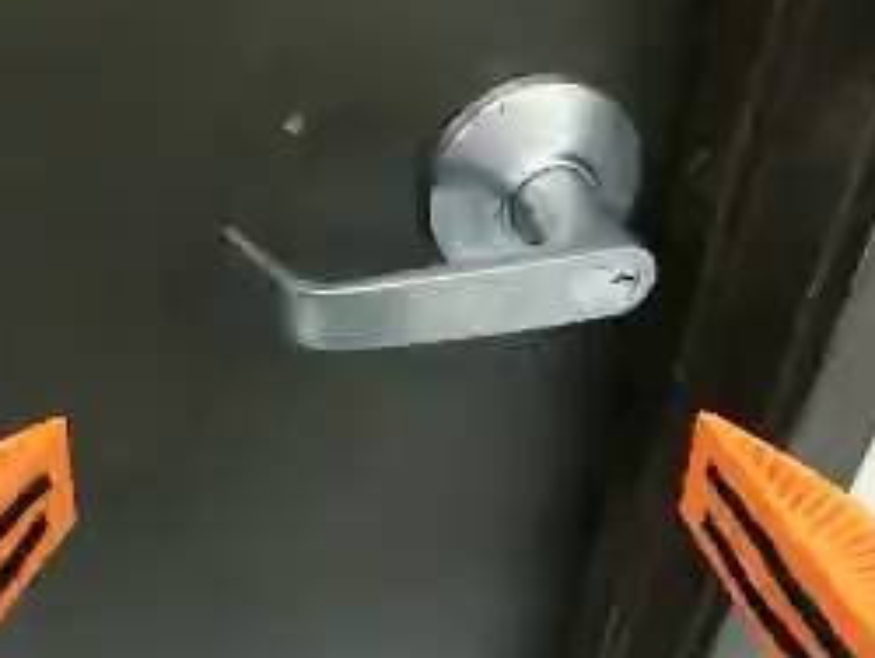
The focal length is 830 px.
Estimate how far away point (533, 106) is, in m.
0.299
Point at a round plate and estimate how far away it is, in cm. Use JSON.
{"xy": [540, 124], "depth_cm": 30.1}
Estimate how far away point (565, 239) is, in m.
0.279
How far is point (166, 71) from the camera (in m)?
0.270
